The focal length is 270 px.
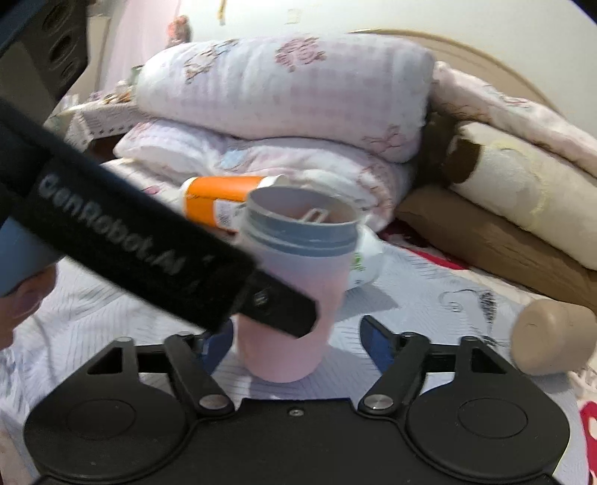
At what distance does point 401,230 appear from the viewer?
519 mm

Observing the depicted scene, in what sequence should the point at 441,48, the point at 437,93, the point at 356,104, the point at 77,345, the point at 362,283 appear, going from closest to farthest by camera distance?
the point at 77,345, the point at 362,283, the point at 356,104, the point at 437,93, the point at 441,48

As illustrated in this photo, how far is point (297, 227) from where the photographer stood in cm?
11.2

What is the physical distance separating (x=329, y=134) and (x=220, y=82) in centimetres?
22.1

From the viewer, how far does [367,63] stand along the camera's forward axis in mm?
313

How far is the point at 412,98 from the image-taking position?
32.7 centimetres

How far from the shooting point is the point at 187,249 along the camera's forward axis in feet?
0.203

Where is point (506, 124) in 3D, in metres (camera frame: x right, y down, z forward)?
(0.376, -0.239, 0.340)

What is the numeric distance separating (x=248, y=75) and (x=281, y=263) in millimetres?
413

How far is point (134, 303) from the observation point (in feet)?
0.672

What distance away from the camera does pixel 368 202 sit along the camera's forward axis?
39.7 cm

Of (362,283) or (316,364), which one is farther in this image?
(362,283)

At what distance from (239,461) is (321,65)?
1.428ft

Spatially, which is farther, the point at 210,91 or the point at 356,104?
the point at 210,91

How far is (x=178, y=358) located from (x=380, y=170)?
417 mm

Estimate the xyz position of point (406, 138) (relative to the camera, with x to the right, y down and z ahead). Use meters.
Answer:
(0.177, -0.191, 0.388)

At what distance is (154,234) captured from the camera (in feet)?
0.187

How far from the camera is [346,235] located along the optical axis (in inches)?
4.67

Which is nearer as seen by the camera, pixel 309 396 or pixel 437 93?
pixel 309 396

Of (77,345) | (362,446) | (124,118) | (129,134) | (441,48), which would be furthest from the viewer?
(124,118)

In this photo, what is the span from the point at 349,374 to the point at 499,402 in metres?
0.148

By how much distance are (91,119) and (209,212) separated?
1031 mm

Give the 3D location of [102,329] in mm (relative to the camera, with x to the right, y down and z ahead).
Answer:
(-150, 55, 172)
